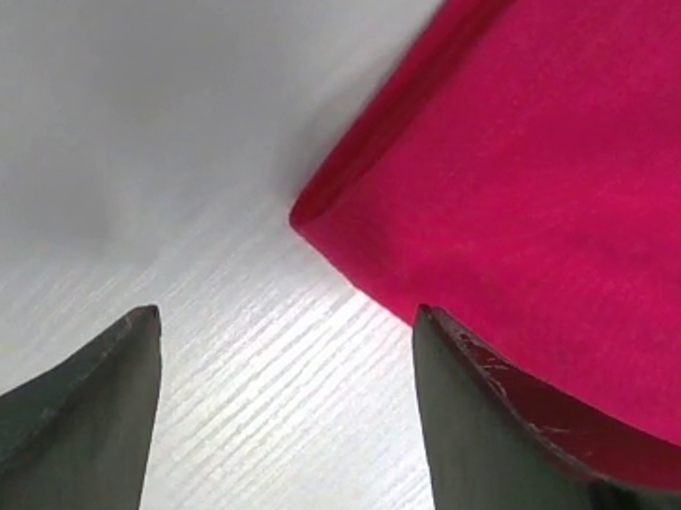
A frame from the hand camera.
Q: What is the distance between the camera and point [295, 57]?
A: The camera is 15.2 cm from point [295, 57].
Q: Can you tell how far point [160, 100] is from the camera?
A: Roughly 14.9 cm from the viewpoint.
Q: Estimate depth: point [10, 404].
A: Depth: 9.5 cm.
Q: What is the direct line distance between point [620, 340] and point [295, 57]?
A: Close to 10.4 cm.
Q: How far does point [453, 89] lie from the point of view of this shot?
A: The camera is 15.9 cm from point [453, 89].
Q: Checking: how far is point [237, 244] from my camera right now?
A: It's 16.1 cm away.
